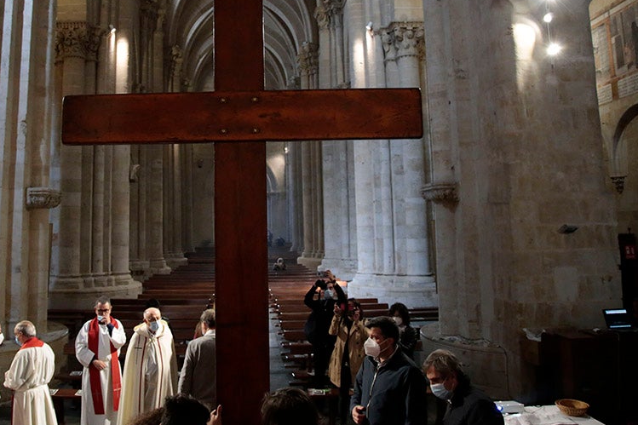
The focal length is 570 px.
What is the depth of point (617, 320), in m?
5.484
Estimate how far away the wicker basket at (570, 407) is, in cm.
361.1
